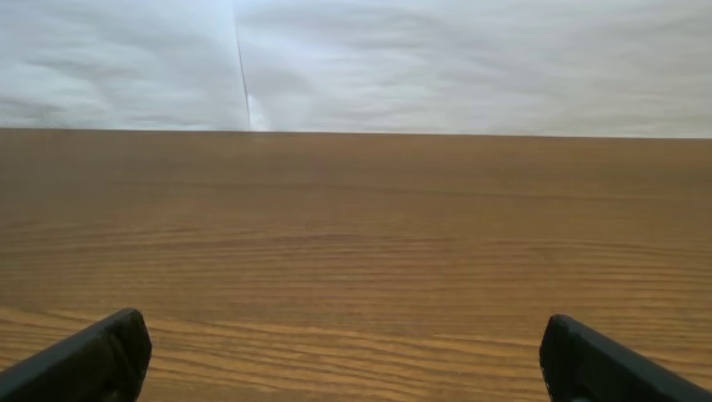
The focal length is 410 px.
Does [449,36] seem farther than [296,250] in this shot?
Yes

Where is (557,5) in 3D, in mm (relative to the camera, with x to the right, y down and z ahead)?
(252, -244, 516)

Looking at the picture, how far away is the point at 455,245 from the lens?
0.396m

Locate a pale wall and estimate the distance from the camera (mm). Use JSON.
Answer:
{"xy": [445, 56], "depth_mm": 561}

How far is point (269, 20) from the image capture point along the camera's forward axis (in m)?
0.556

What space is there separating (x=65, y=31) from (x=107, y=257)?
41.4cm

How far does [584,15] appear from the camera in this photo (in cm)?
52.0

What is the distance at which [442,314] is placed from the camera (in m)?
0.322

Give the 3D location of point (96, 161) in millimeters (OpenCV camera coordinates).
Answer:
(-369, -56, 564)

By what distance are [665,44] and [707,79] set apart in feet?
0.270

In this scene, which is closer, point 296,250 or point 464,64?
point 296,250

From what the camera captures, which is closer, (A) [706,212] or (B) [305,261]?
(B) [305,261]

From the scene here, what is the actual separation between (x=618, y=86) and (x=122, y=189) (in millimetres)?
668

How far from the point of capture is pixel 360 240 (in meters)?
0.403

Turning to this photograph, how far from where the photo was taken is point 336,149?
22.71 inches

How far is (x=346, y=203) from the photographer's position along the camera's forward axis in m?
0.461

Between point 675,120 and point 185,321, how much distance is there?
67.6cm

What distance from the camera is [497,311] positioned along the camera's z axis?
1.058ft
